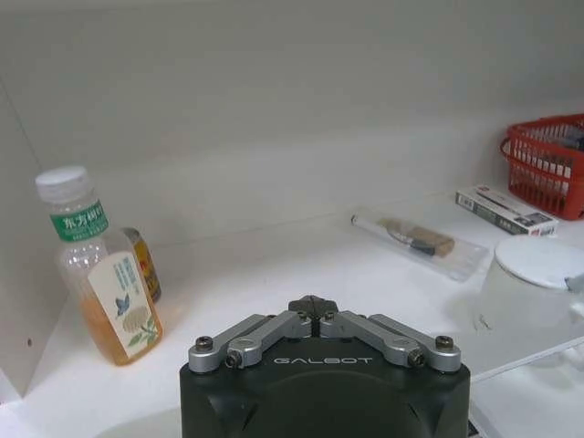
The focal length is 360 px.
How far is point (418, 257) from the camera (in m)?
0.499
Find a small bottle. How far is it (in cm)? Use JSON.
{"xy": [96, 259], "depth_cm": 31.9}
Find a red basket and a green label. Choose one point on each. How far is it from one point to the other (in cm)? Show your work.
Red basket: at (546, 169), depth ≈ 55.2 cm
Green label: at (76, 227), depth ≈ 30.8 cm
Difference across the image ≈ 58.6 cm
Depth difference = 55.2 - 30.8 = 24.4 cm
Total distance = √(difference across the image² + depth difference²) = √(58.6² + 24.4²) = 63.5 cm
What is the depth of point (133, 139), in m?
0.490
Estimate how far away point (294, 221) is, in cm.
61.6
